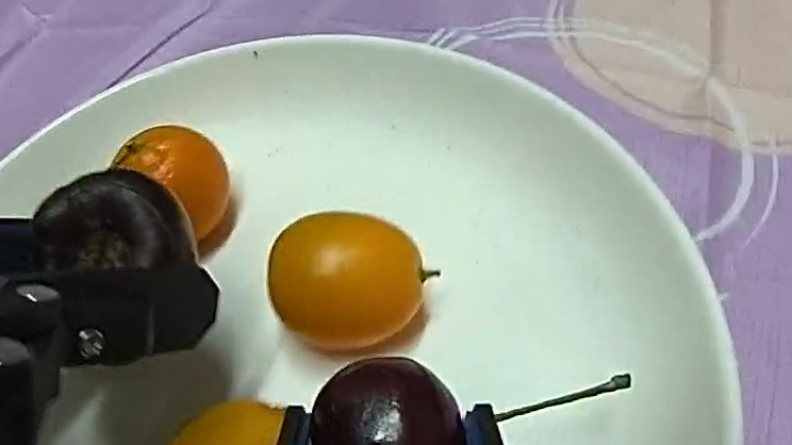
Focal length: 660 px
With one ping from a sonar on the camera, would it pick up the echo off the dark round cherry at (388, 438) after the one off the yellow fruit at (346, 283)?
no
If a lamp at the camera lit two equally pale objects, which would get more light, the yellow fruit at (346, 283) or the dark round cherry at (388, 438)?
the dark round cherry
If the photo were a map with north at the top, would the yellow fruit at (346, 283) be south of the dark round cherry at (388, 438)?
no
